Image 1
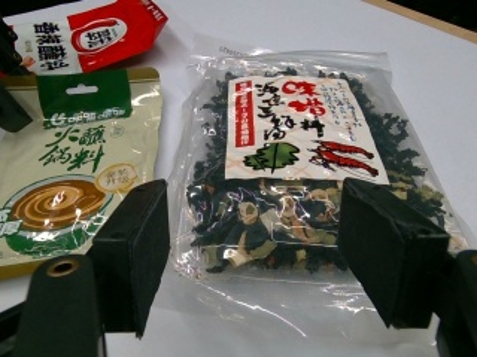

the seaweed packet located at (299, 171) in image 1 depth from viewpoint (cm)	19.6
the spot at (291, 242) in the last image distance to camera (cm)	17.0
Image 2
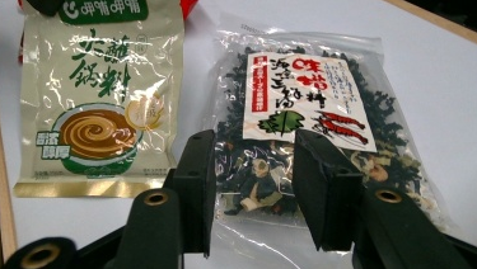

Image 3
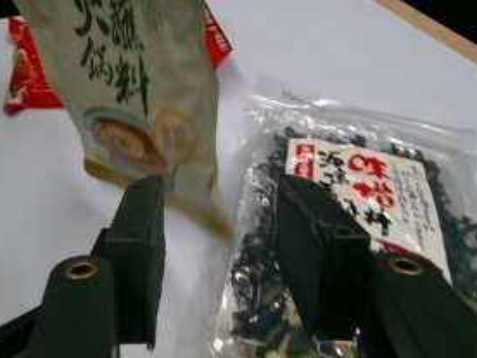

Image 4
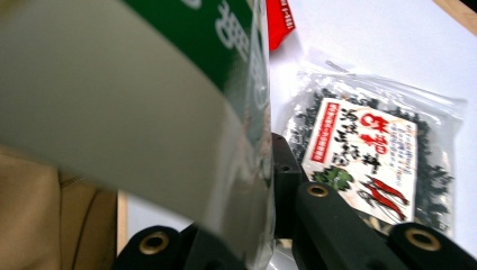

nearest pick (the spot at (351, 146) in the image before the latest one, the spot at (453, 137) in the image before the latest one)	spot at (351, 146) in the image before the latest one
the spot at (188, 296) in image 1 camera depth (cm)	16.9
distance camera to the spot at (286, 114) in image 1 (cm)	24.0
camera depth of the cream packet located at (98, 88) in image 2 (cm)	20.4
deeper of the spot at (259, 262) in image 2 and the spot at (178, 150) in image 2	spot at (178, 150) in image 2
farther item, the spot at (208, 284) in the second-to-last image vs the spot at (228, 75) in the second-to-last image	spot at (228, 75) in the second-to-last image
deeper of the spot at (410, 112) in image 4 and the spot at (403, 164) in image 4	spot at (410, 112) in image 4
